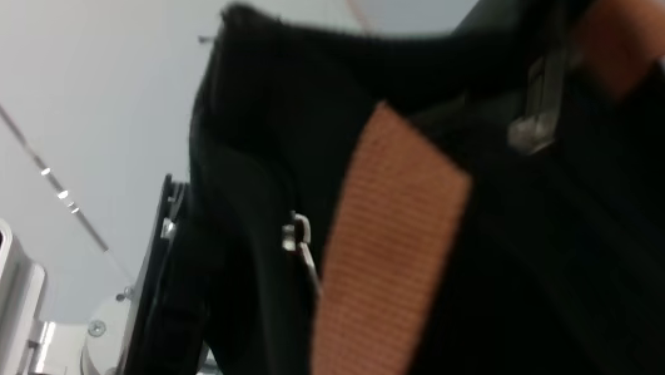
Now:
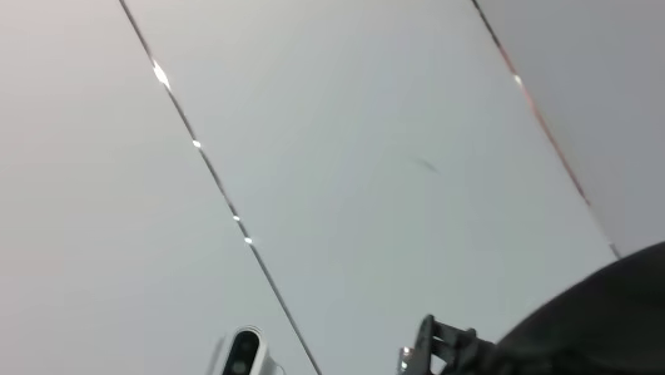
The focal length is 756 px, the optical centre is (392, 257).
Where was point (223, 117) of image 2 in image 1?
out of view
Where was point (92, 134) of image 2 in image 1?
out of view
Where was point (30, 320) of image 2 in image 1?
out of view
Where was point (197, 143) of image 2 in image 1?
out of view
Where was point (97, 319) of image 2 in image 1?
out of view
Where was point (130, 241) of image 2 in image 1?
out of view
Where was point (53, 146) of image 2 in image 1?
out of view
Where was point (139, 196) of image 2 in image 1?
out of view
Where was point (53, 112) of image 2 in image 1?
out of view
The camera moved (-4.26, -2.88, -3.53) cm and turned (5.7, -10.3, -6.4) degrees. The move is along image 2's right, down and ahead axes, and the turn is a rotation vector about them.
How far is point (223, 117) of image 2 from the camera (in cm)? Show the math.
In image 1: out of view, so can't triangulate
Estimated depth ~ 88.9 cm
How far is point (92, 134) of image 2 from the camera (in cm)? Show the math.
In image 1: out of view, so can't triangulate
Estimated depth ~ 85.3 cm
